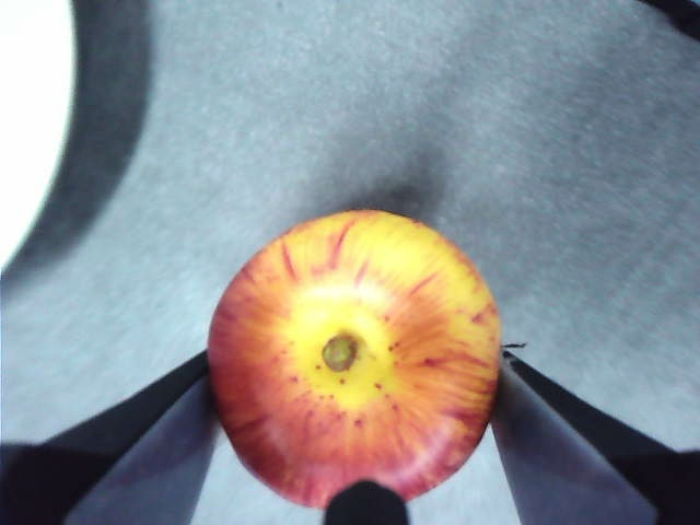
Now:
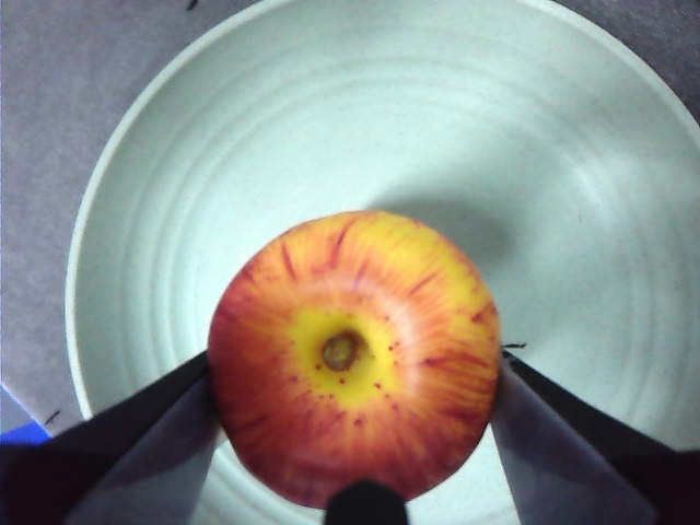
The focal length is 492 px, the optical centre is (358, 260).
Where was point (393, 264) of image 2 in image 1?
moved
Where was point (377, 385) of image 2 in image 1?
moved
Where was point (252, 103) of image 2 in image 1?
out of view
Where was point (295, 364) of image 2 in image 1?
moved
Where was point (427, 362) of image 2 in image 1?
moved
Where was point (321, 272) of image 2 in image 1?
moved
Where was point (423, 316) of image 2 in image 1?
moved
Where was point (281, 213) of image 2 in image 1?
out of view
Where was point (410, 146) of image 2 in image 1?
out of view
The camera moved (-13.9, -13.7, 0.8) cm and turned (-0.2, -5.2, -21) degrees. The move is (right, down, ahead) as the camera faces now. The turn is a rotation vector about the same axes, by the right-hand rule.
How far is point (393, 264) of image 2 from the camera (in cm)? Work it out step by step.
Same point in image 1: it moved, so can't triangulate
Depth ≈ 10.0 cm
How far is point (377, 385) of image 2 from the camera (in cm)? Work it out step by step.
Same point in image 1: it moved, so can't triangulate
Depth ≈ 9.9 cm
